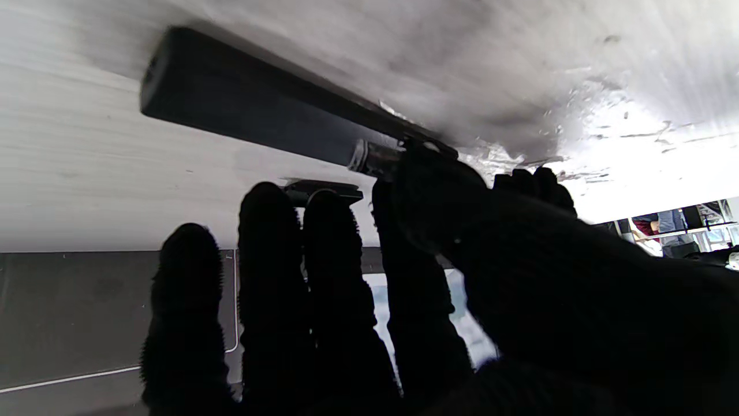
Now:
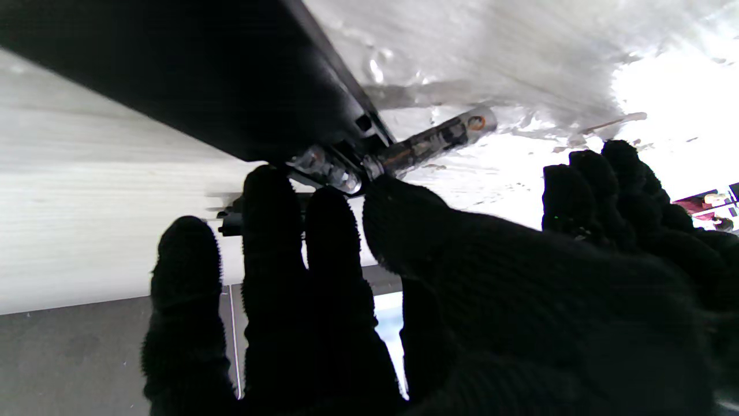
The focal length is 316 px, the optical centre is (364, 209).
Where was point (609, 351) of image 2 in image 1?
on the gripper
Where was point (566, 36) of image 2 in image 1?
[509, 113]
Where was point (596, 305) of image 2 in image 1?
on the gripper
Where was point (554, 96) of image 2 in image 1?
[506, 138]
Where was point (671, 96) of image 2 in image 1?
[582, 143]
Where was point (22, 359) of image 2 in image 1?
[57, 294]
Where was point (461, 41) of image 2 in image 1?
[454, 112]
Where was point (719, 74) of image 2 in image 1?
[609, 134]
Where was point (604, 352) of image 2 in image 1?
on the gripper
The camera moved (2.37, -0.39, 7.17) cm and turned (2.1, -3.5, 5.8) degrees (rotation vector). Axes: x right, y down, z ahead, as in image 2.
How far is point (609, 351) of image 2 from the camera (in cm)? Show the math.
Match in image 1: it moves with the camera, so can't triangulate
Depth ≈ 4.5 cm
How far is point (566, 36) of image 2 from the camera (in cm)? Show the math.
Match in image 1: (509, 113)
Lens distortion: small
Corrected for the turn = (509, 113) rotated by (-2.1, 3.5, -5.8) degrees = (521, 108)
Shift in y = 108 - 36 = 72 px
Pixels from centre = 108 - 209 = -101 px
Depth = (focal length × move down - pixels from centre × move ahead) / shift = (316 × (-0.39) - (-101) × 7.17) / 72 = (-123.24 - (-724.17)) / 72 = 600.93 / 72 = 8.3 cm
